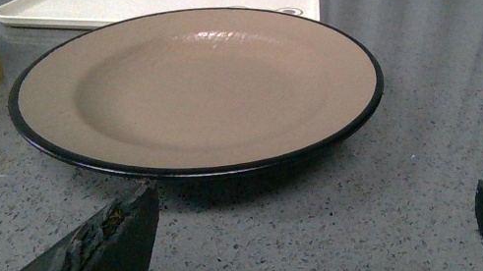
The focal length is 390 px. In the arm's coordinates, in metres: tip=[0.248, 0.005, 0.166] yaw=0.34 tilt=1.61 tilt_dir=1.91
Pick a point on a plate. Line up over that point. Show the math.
Plate: pixel (198, 94)
Where the gripper would land: below the picture
Offset right in the picture ≈ -0.067 m
Offset up in the picture ≈ 0.175 m
Picture right, in the arm's axes = (cos(yaw), sin(yaw)) = (cos(0.34), sin(0.34)) = (0.943, 0.333)
Picture up, in the arm's axes = (-sin(yaw), cos(yaw)) = (-0.333, 0.943)
Move = offset right × picture right + offset up × picture up = -0.067 × (0.943, 0.333) + 0.175 × (-0.333, 0.943) = (-0.121, 0.143) m
Goal = tip + move = (0.248, 0.005) + (-0.121, 0.143) = (0.127, 0.148) m
Length of the move = √((-0.121)² + 0.143²) = 0.187 m
Lined up to begin with (within 0.02 m)? 0.187 ≥ 0.02, so no
